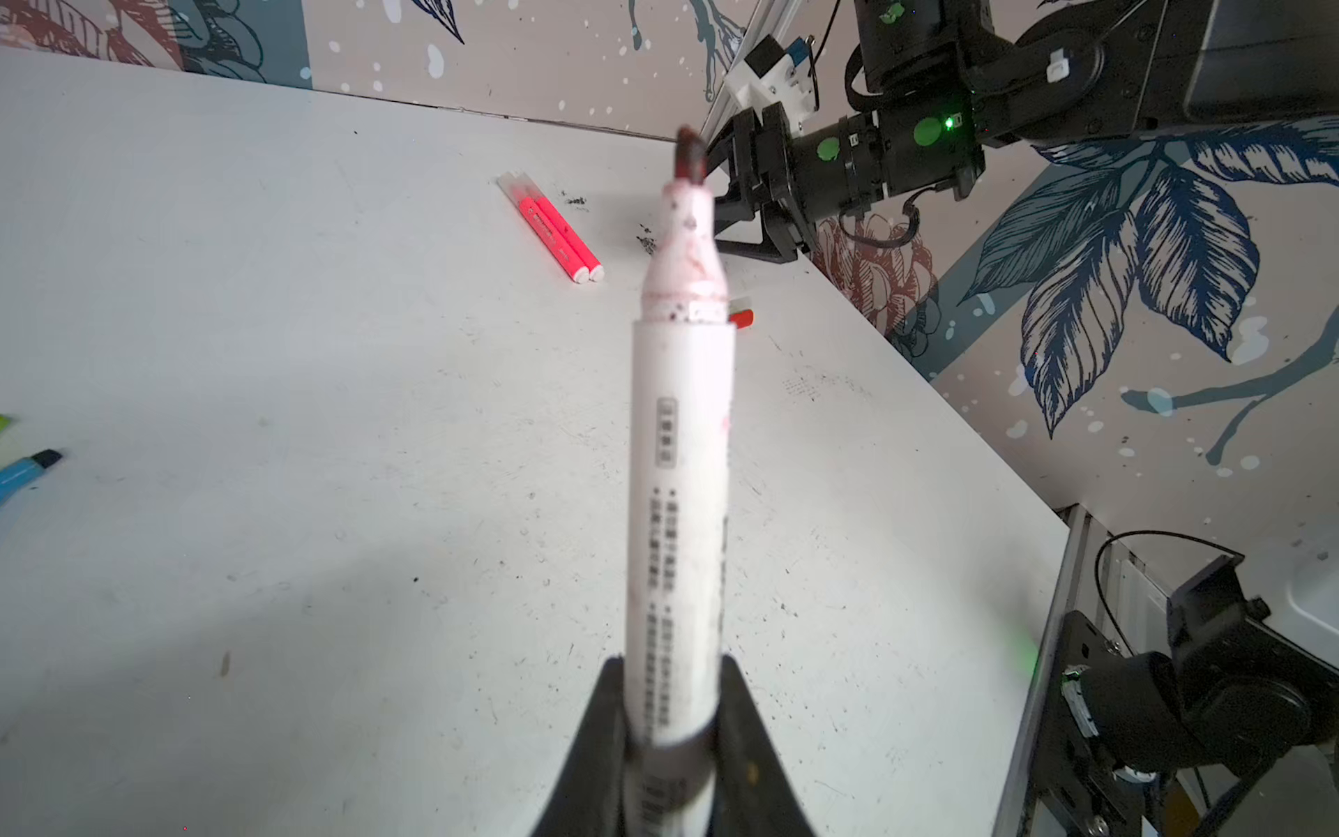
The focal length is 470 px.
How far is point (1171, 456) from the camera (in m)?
0.514
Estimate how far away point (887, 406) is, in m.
0.524
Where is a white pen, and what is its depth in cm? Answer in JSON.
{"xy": [685, 329], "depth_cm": 6.1}
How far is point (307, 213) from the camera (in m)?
0.326
